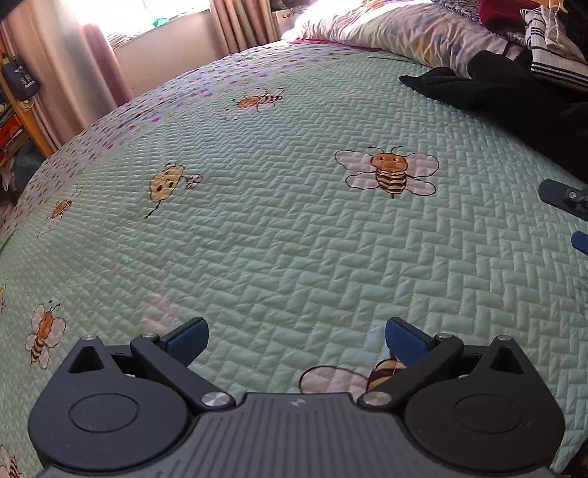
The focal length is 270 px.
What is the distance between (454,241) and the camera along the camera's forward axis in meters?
0.264

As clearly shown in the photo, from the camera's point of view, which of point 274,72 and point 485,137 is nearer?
point 485,137

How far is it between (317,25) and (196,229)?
1.245m

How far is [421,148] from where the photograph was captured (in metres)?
0.373

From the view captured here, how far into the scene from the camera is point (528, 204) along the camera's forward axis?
270 mm

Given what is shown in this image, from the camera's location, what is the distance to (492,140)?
1.196ft

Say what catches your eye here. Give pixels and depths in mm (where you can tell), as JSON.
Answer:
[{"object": "black garment", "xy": [488, 85], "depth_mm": 331}, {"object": "green quilted bedspread", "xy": [276, 228], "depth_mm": 325}, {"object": "white floral duvet", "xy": [386, 26], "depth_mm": 637}, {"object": "striped black-and-white cloth", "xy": [551, 55]}]

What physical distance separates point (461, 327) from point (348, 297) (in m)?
0.111

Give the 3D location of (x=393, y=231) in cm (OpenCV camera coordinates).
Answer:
(10.6, -2.4, 28.9)

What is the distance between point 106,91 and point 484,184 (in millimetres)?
2473

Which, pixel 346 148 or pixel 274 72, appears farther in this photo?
pixel 274 72

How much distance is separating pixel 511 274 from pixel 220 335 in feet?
1.004

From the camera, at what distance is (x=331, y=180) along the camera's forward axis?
0.360m

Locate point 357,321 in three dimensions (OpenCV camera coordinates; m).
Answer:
(0.054, 0.060, 0.237)

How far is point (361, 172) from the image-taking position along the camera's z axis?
35.9cm

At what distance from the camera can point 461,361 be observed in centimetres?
8.2

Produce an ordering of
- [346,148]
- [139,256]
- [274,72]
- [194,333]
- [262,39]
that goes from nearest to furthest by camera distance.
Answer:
[194,333]
[139,256]
[346,148]
[274,72]
[262,39]

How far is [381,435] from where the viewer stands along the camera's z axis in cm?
4.8
